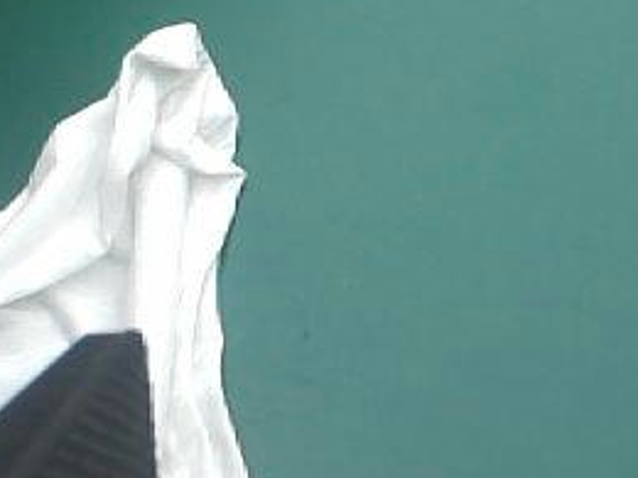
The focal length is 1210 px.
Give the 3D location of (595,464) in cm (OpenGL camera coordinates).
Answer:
(9.8, -8.0, -43.9)

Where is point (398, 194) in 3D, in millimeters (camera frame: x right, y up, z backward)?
(32, 18, -488)

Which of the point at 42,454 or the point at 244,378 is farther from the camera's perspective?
the point at 244,378

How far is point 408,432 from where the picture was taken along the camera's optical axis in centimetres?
44.6

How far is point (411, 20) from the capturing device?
0.525m

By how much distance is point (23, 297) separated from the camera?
469 mm

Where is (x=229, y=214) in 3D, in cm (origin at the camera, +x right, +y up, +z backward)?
(-3.5, 1.0, -48.3)

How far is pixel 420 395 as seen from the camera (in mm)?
451

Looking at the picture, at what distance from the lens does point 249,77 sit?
1.685 ft

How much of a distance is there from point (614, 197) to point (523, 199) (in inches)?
1.46

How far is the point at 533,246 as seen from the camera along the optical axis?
47.6cm

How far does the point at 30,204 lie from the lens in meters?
0.477

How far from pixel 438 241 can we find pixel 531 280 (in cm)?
3.9

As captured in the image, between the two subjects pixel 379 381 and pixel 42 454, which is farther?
pixel 379 381

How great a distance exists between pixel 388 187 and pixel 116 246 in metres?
0.109

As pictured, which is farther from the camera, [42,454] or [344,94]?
[344,94]

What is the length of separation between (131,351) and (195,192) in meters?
0.373

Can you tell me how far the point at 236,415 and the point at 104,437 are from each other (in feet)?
1.127

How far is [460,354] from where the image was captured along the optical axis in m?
0.458

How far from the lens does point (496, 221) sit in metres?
0.482

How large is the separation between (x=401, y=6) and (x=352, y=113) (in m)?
0.061
